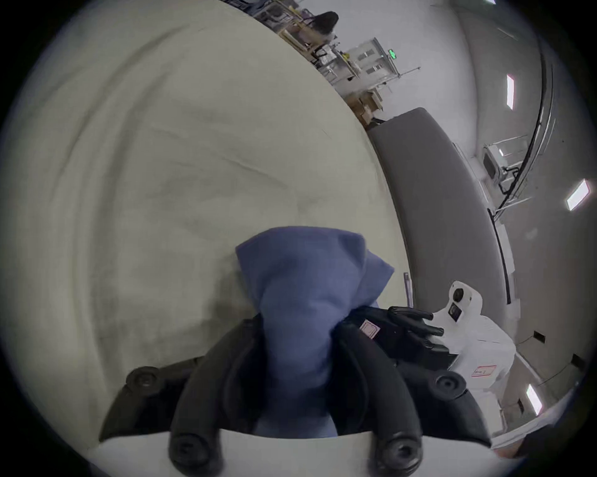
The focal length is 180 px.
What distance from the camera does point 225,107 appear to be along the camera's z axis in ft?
0.50

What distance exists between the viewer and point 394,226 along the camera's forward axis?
2.300 feet

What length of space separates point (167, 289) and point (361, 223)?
0.35 meters

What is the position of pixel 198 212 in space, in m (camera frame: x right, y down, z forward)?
(-0.071, -0.018, 0.112)

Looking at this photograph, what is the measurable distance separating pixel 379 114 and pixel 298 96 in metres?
7.18

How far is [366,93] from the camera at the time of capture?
419.5 centimetres

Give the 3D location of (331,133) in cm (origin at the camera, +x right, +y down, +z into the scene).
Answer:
(8.4, -26.7, 39.7)

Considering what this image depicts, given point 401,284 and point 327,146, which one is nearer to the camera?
point 327,146

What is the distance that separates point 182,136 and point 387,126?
54.27 inches

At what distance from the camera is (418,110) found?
0.85m

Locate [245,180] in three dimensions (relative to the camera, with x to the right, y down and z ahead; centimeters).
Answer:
(-4.8, -5.3, 15.3)

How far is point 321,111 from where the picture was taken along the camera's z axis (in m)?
0.40

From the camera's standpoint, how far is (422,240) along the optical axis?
76.5 centimetres

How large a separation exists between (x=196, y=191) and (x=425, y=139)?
125.5cm

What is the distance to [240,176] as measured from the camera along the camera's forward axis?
0.15 metres

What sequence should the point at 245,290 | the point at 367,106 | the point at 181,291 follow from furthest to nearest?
1. the point at 367,106
2. the point at 245,290
3. the point at 181,291

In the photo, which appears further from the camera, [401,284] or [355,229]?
[401,284]

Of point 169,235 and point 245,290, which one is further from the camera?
point 245,290

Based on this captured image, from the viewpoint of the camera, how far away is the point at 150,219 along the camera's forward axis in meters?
0.09

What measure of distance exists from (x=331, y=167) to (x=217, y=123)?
0.757ft

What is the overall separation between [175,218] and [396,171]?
1.14 meters

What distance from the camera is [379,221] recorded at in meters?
0.49

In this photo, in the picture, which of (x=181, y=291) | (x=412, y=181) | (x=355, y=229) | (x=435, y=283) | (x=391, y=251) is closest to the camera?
(x=181, y=291)
